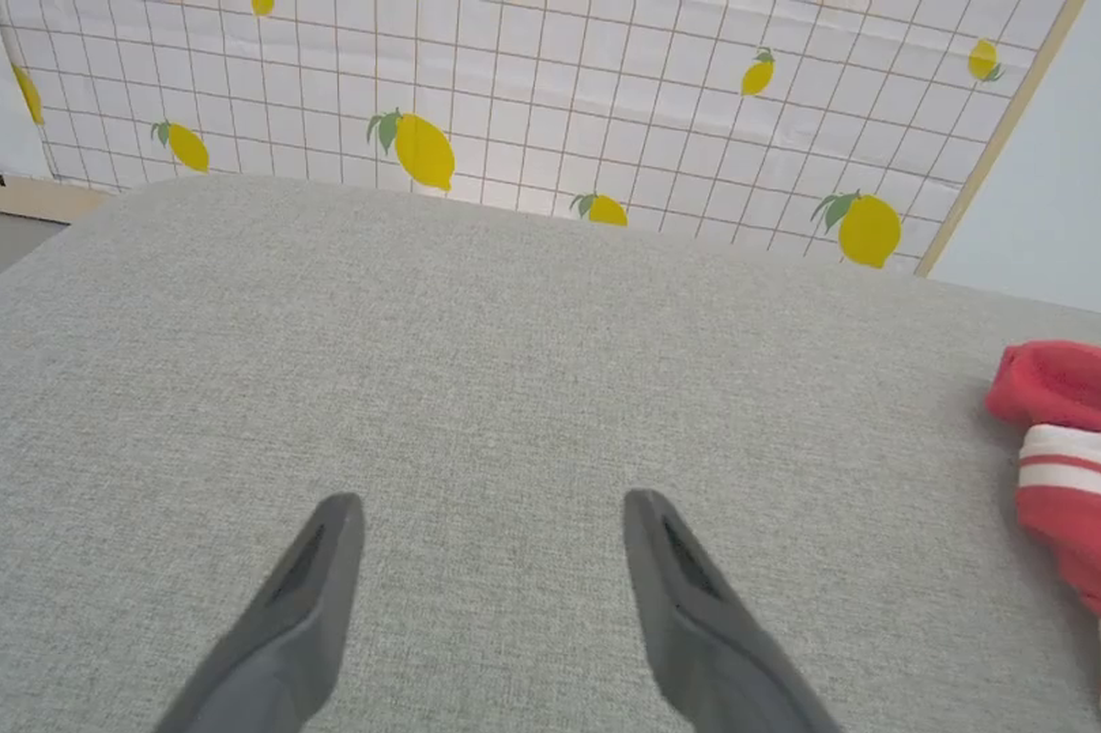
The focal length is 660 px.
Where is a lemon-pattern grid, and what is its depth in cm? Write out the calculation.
Position in the image: (761, 124)
Endpoints: (44, 135), (992, 135)
Apparent size = 992 − 44 = 948 px
True size ≈ 122.8 cm
Distance = focal length × true size ÷ apparent size = 660 × 122.8 ÷ 948 = 85.5 cm
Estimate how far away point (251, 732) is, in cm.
6.9
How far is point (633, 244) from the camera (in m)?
0.383
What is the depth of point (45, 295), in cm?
30.5
